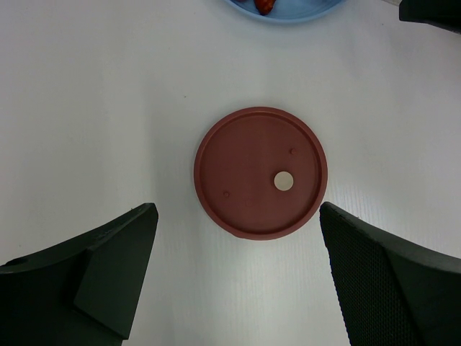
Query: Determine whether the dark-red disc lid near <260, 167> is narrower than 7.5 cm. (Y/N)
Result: N.
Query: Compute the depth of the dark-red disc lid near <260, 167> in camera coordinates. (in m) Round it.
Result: It's roughly 0.31 m from the lens.
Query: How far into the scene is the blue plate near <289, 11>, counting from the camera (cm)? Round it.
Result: 32 cm.
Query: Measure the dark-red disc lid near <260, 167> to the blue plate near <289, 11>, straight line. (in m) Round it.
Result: About 0.18 m apart.
